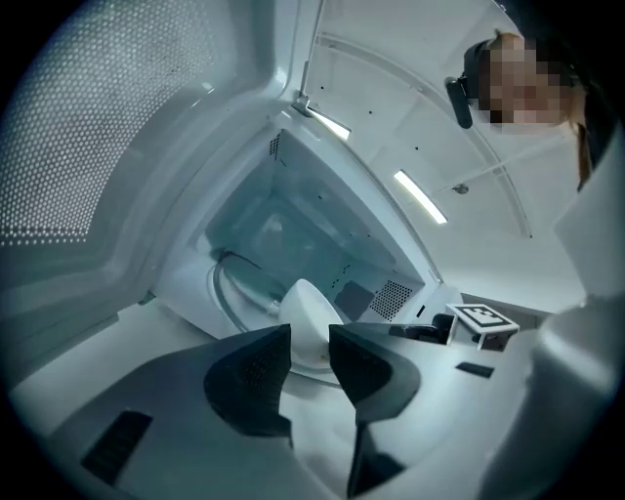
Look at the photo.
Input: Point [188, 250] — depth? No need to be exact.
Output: Estimated at 5 inches.
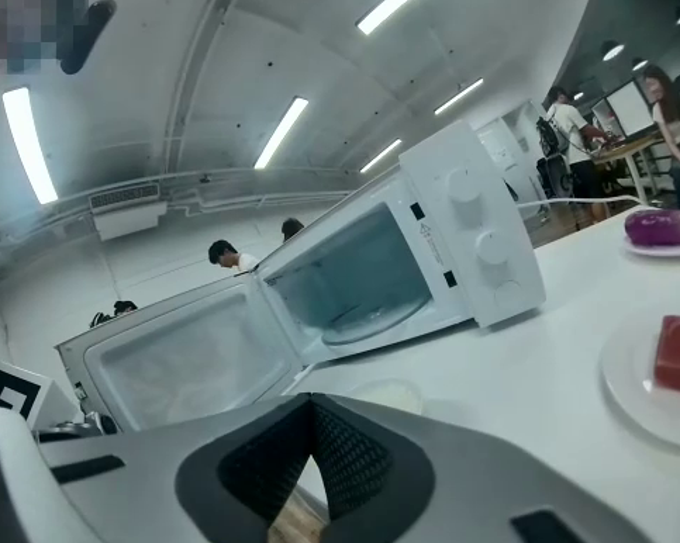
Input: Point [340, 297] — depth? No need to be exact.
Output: Estimated at 24 inches.
